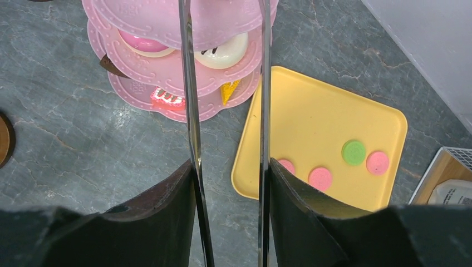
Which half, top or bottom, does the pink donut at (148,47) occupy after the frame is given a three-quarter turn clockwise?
bottom
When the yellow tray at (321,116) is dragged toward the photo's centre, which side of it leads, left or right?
left
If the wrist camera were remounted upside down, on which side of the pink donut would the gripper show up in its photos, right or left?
left
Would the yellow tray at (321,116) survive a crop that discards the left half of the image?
yes
